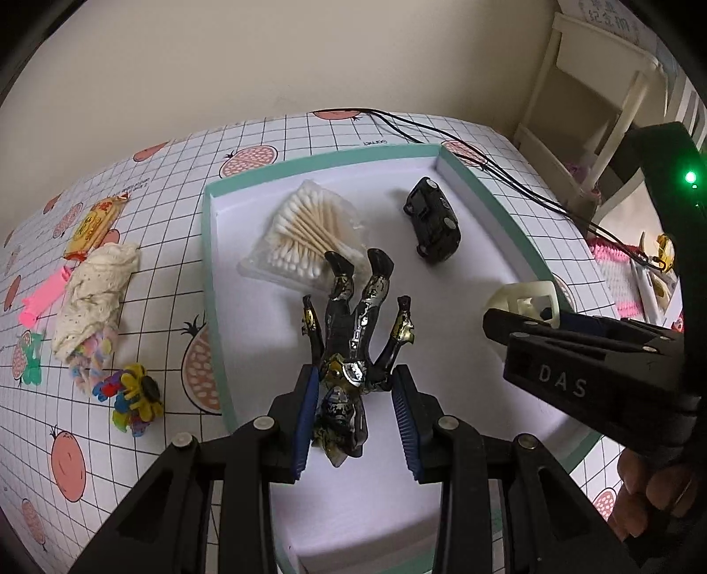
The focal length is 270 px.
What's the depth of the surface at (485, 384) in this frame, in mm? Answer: about 155 millimetres
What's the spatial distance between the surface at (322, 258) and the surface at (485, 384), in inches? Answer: about 5.2 inches
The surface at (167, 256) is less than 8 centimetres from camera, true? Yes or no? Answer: no
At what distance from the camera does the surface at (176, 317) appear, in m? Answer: about 0.167 metres
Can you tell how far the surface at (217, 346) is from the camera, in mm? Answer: about 136 millimetres
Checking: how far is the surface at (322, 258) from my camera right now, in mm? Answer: about 161 millimetres
